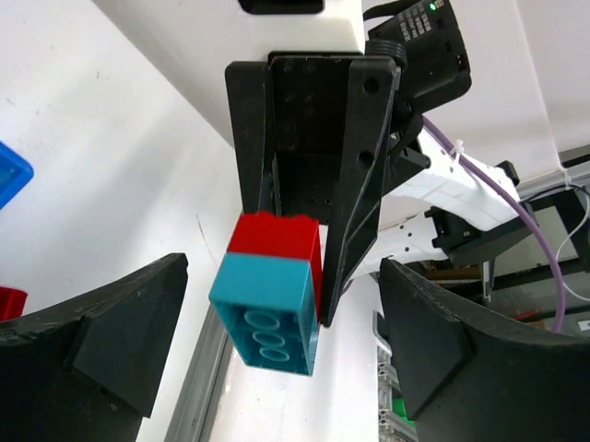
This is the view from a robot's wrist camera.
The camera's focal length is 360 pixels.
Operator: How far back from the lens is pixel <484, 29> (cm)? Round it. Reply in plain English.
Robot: Seen from the camera, pixel <484, 29> lies at a depth of 57 cm.
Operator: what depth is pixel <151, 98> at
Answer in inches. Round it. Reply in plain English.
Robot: In this image, the depth of pixel <151, 98> is roughly 25 in.
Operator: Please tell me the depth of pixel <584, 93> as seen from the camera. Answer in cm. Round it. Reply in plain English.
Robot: Pixel <584, 93> appears at a camera distance of 63 cm.
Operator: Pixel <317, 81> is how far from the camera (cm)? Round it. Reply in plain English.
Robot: Along the camera's viewing axis, pixel <317, 81> is 18 cm out.
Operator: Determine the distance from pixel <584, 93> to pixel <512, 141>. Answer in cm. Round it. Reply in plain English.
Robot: Pixel <584, 93> and pixel <512, 141> sit about 13 cm from each other.
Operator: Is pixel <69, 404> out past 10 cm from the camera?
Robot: No.
